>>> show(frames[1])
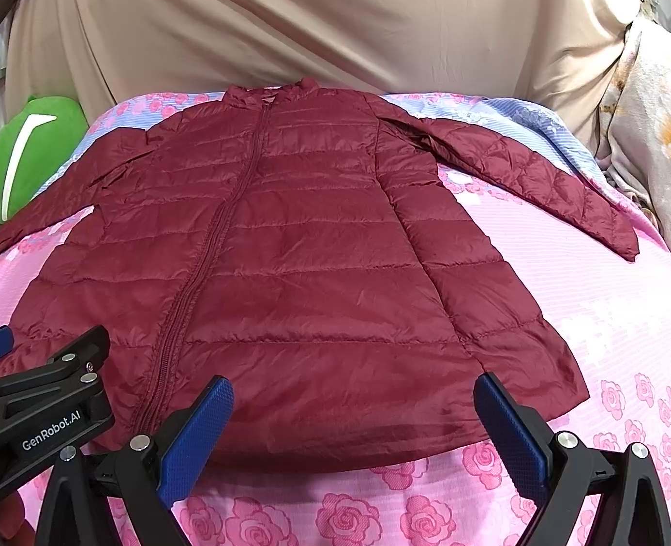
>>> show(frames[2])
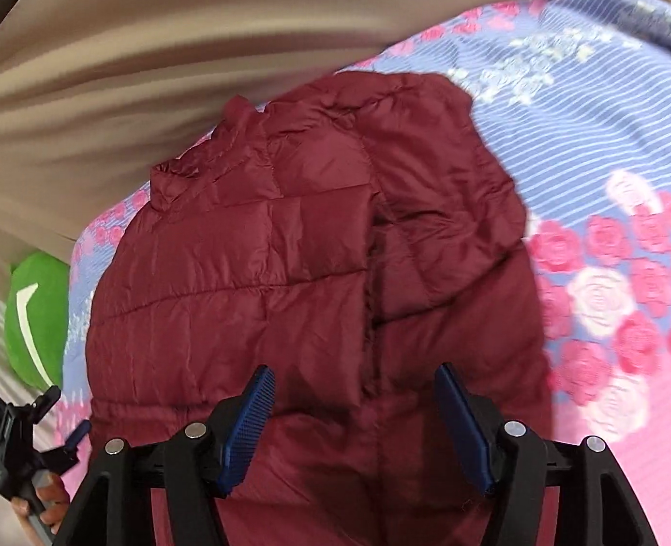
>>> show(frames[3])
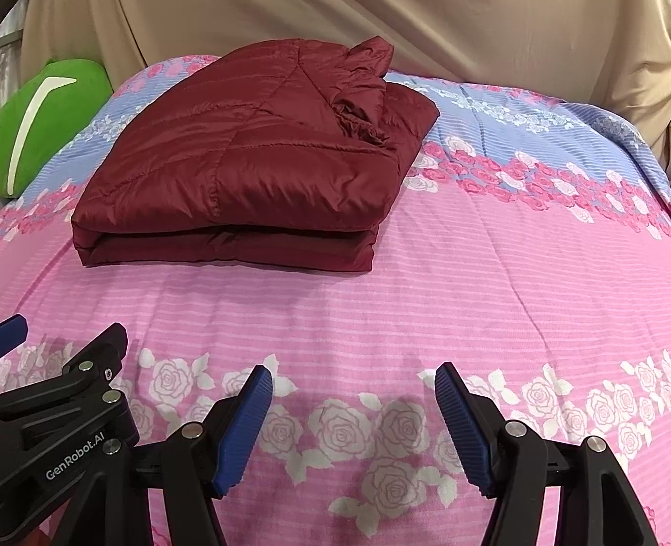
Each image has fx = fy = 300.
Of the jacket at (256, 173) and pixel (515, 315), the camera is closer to the jacket at (256, 173).
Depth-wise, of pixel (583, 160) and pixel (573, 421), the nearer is pixel (573, 421).
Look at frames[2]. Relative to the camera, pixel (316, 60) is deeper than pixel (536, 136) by 10.3cm.
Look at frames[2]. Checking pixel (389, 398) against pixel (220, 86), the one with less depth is pixel (389, 398).
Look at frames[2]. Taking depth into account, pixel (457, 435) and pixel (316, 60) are 35.8cm apart.
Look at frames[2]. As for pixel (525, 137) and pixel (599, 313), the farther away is pixel (525, 137).
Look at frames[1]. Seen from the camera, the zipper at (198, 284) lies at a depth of 22.4cm.
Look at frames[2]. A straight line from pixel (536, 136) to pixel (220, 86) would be 32.6cm long.
